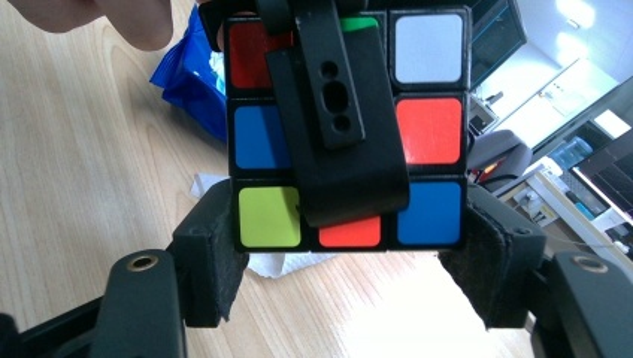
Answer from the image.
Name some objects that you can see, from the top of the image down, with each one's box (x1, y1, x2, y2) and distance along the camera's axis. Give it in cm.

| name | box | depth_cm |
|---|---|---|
| blue plastic packet | [151, 6, 227, 142] | 22.2 |
| black office chair | [467, 130, 533, 192] | 339.6 |
| black computer monitor | [573, 130, 633, 216] | 152.6 |
| white tissue | [191, 173, 334, 279] | 20.3 |

